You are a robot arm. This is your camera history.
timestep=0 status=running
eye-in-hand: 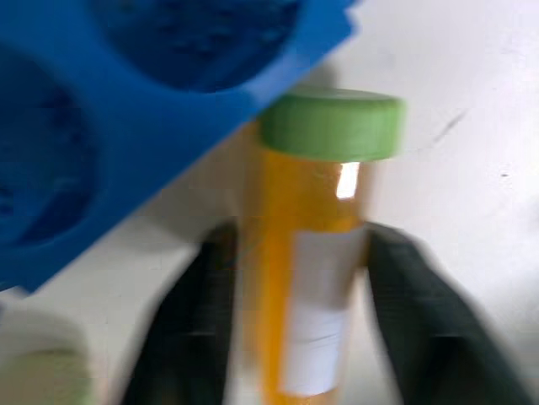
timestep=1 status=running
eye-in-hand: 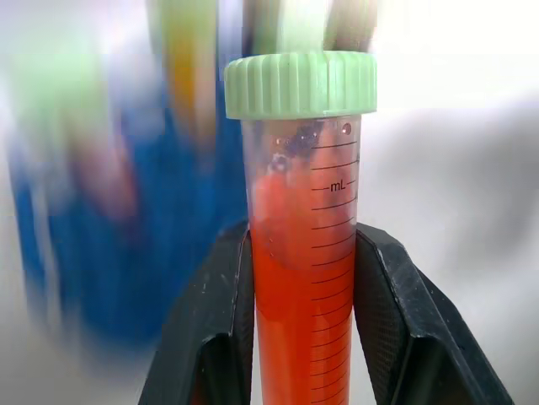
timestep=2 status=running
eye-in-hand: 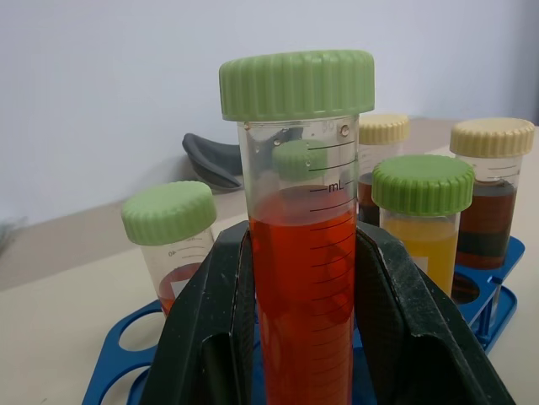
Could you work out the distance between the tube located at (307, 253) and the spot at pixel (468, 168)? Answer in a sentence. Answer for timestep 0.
The distance separating the tube located at (307, 253) and the spot at pixel (468, 168) is roughly 7 cm.
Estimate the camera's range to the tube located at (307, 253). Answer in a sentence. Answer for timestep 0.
The distance between the lens and the tube located at (307, 253) is 9 cm.
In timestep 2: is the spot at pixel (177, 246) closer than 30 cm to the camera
Yes
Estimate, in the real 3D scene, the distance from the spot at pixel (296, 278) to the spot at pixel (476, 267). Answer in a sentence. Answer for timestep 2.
distance from the spot at pixel (296, 278) to the spot at pixel (476, 267) is roughly 14 cm
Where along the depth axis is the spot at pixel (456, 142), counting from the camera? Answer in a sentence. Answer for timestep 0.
The spot at pixel (456, 142) lies at roughly 11 cm from the camera.
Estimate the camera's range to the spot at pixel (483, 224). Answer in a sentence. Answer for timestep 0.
The camera is separated from the spot at pixel (483, 224) by 12 cm.
